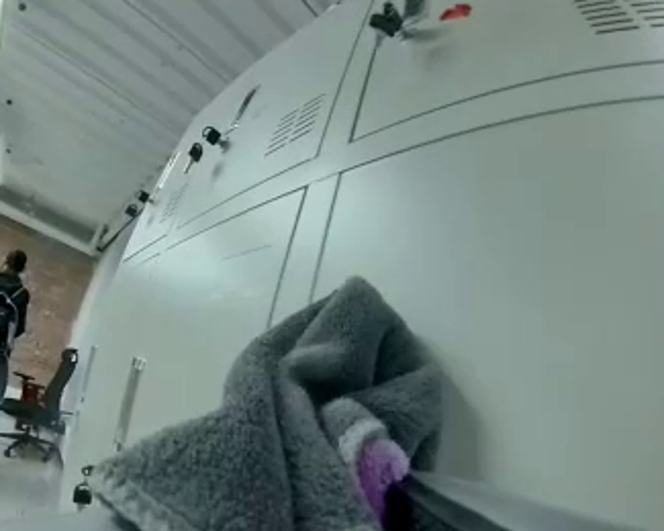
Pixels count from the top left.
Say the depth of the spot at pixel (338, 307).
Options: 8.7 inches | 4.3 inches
4.3 inches
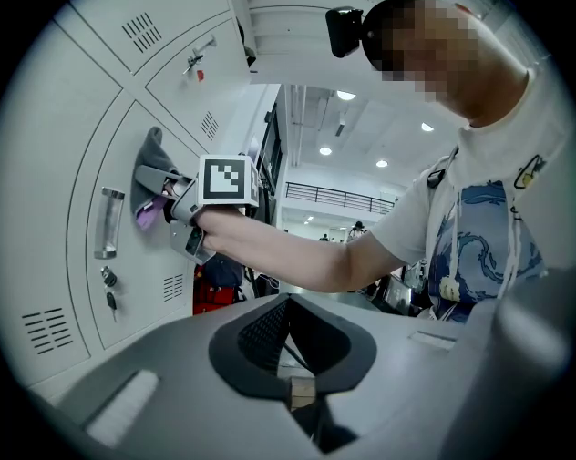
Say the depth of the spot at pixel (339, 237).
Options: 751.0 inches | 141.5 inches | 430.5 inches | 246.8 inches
246.8 inches
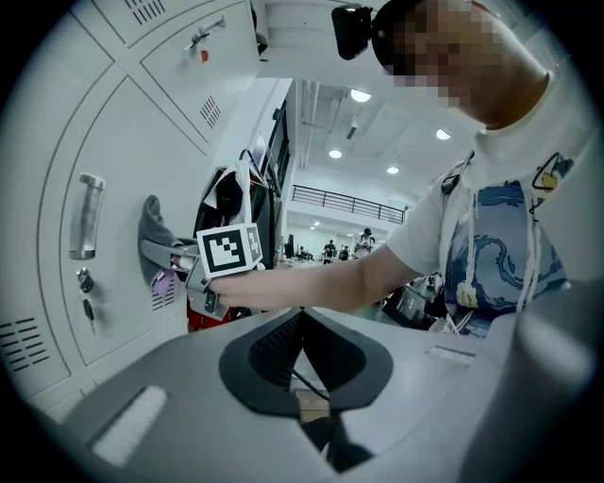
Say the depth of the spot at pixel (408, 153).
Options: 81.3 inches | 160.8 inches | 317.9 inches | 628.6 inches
160.8 inches
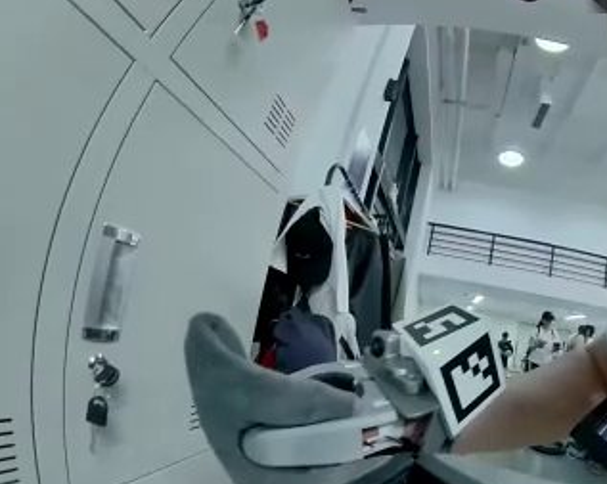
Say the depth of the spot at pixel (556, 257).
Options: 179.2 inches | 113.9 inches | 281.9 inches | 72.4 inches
179.2 inches
